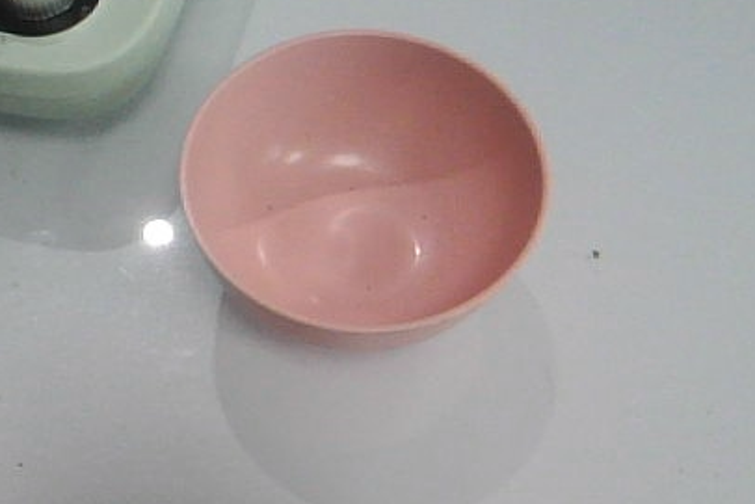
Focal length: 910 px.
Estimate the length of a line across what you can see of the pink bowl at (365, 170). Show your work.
Physical span ~ 13.4 cm
Opposite edges: (181, 183), (543, 183)
Span in pixels = 543 - 181 = 362 px
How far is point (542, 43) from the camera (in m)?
0.441
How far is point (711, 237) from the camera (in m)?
0.393
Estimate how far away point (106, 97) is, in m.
0.377
